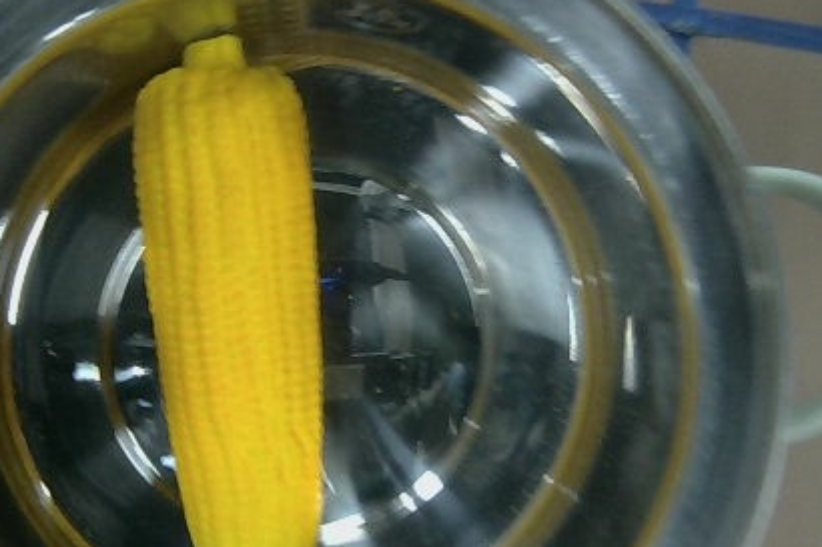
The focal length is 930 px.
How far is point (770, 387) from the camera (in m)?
0.223
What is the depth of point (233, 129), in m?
0.251
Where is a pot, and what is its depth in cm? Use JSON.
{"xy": [562, 419], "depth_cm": 29.0}
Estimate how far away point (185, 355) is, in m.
0.261
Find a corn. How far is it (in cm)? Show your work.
Location: (219, 123)
Opposite edges: (159, 357), (319, 344)
Size in pixels = sqrt((319 - 159)^2 + (357 - 344)^2) = 161 px
Actual size: about 4.6 cm
Depth = focal length * actual size / size in pixels = 930 * 4.6 / 161 = 26.6 cm
